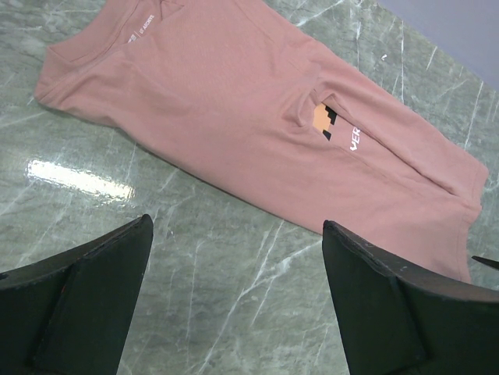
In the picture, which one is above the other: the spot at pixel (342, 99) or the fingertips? The spot at pixel (342, 99) appears above the fingertips in the picture.
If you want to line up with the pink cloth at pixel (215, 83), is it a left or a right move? Pretty sure it's left.
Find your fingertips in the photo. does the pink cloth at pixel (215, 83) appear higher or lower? The pink cloth at pixel (215, 83) is higher in the photo.
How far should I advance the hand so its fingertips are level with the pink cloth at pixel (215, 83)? Around 22.8 cm to go.
